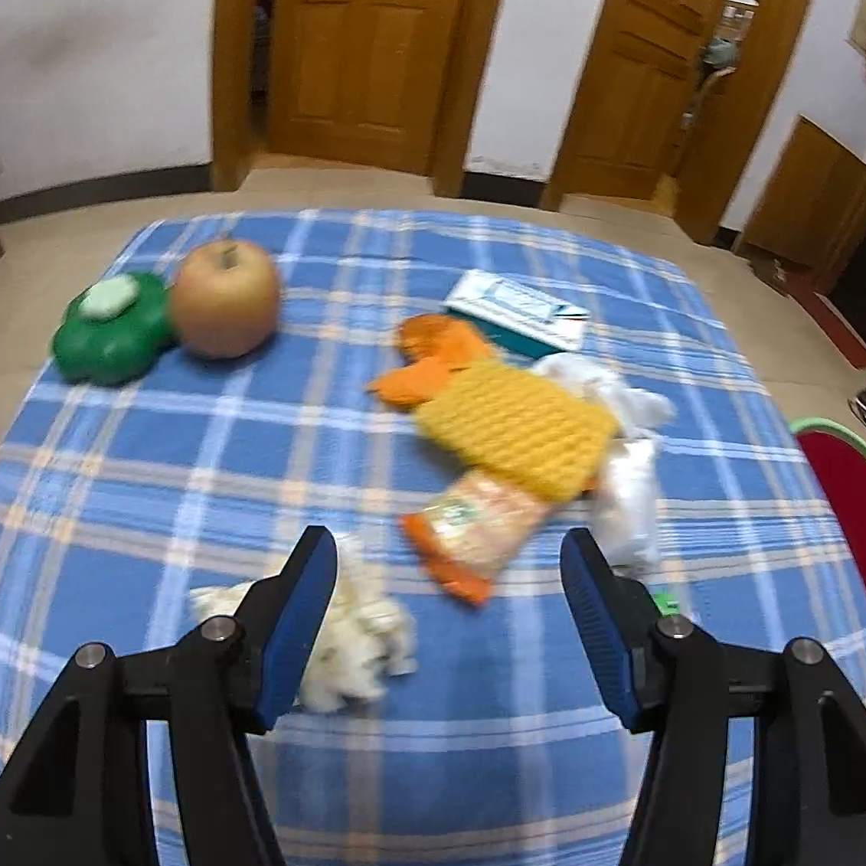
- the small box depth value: 0.296 m
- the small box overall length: 0.092 m
